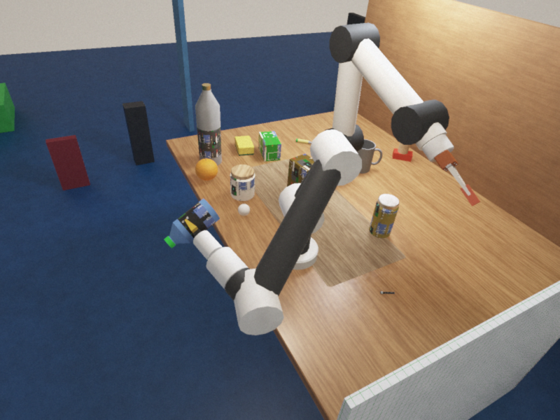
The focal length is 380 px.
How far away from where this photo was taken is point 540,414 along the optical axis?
148.4cm

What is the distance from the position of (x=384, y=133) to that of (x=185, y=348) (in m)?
1.333

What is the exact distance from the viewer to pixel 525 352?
3.845 feet

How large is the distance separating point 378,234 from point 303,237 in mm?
427

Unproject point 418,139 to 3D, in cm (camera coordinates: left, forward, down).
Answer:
(-38.6, 105.3, -19.5)

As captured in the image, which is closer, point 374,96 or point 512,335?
point 512,335

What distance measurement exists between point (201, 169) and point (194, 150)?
0.254 m

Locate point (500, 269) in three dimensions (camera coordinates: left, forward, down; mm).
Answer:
(-664, 1143, 180)

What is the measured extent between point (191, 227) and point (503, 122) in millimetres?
1113

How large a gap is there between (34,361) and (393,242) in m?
1.474

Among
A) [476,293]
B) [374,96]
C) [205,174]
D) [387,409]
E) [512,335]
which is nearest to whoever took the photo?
[387,409]

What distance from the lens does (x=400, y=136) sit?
1098 millimetres

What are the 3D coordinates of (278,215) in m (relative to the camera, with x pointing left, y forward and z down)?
(0.004, 1.278, 0.020)

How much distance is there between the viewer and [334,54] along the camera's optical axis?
1229 mm

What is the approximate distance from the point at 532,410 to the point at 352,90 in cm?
142.6

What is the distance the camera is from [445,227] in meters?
1.284

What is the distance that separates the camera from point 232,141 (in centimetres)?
166.2

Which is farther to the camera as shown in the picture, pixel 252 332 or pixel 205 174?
pixel 205 174

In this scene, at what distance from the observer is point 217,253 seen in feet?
2.915

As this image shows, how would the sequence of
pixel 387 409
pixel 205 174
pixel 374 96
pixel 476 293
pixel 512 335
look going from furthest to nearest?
pixel 374 96, pixel 205 174, pixel 476 293, pixel 512 335, pixel 387 409

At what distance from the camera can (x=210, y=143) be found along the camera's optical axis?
4.687ft

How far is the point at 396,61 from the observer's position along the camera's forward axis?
1.662m

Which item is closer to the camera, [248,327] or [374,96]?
[248,327]
